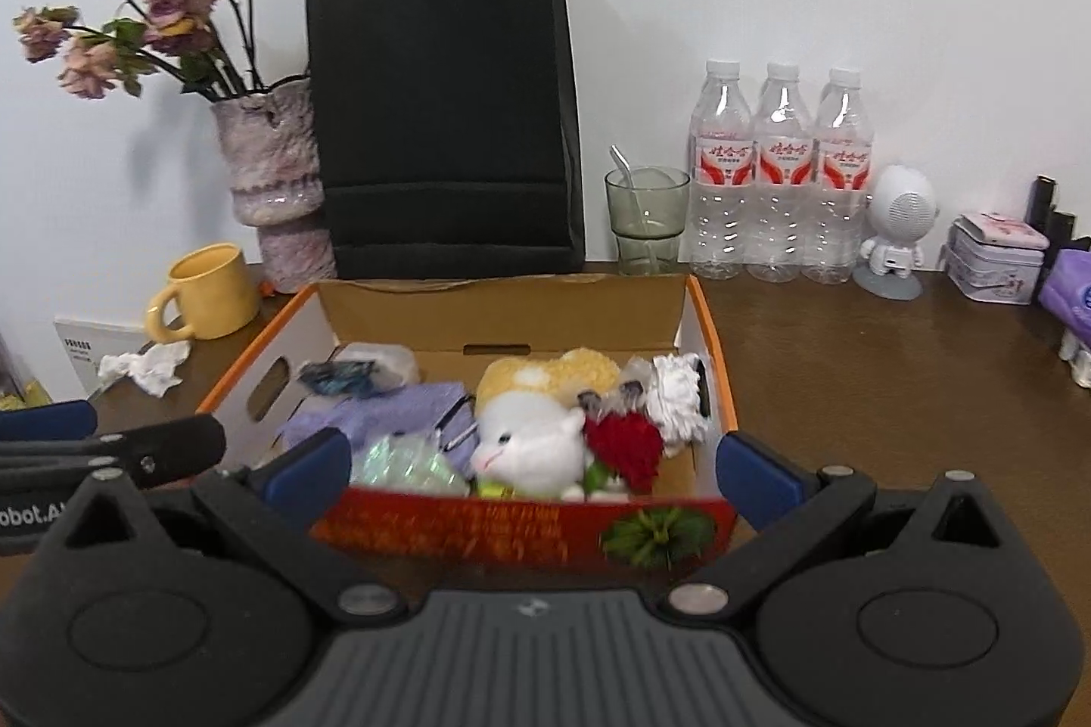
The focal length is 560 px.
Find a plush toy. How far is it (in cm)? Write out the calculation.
Position in the image: (582, 368)
Opposite edges: (476, 389), (619, 372)
Apparent size = √((619 − 476)² + (389 − 372)²) = 144 px
Physical size ≈ 9.4 cm
Distance = focal length × physical size ÷ apparent size = 560 × 9.4 ÷ 144 = 36.6 cm
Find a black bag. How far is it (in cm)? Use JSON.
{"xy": [443, 95], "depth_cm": 47.6}
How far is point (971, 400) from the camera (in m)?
0.36
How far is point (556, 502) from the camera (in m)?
0.25
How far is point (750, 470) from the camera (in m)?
0.11
